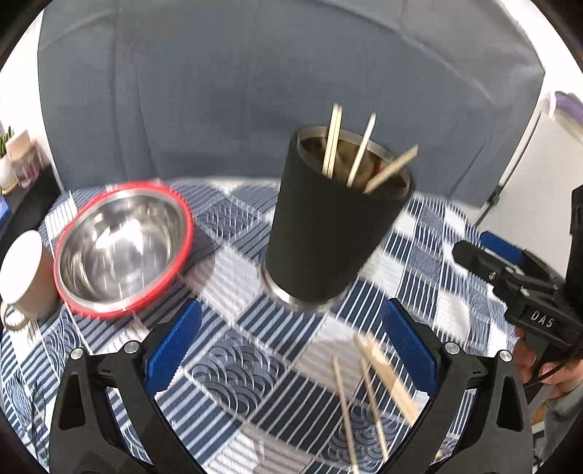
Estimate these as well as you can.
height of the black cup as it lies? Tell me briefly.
Its top is 15.8 cm up.
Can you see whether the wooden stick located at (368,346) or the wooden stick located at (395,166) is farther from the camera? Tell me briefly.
I think the wooden stick located at (368,346).
